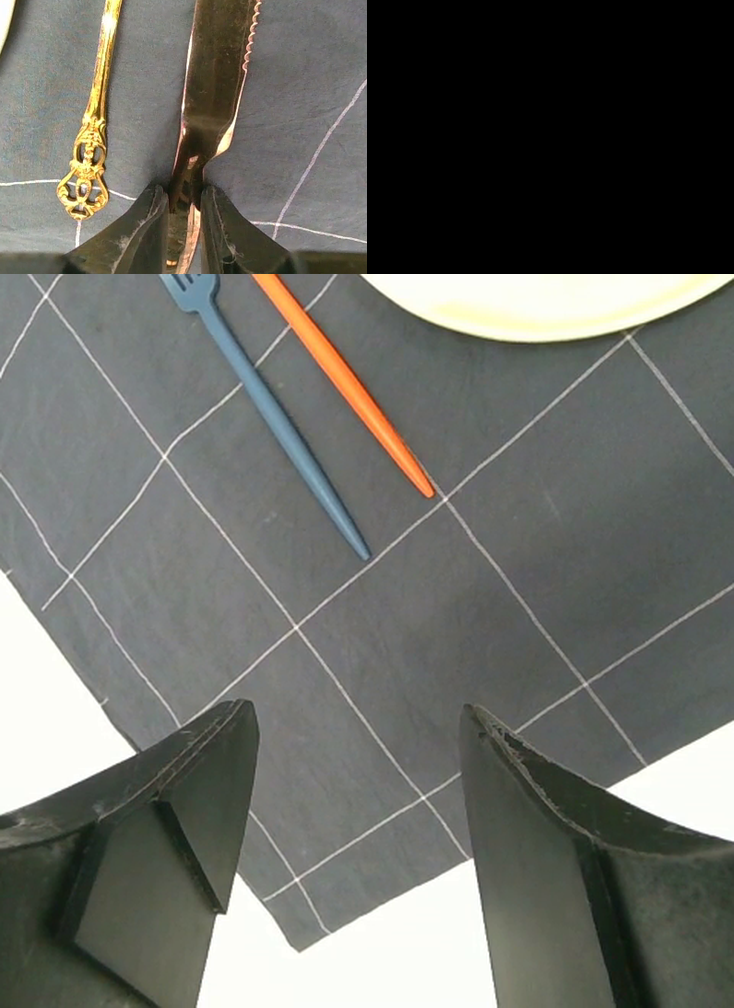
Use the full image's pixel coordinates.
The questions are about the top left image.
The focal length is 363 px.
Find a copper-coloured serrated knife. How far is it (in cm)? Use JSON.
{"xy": [222, 50], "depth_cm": 11.4}
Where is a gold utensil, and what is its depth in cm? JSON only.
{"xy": [103, 85], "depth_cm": 12.3}
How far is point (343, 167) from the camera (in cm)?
14.5
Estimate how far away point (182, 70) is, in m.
0.121
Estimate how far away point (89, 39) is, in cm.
11.4
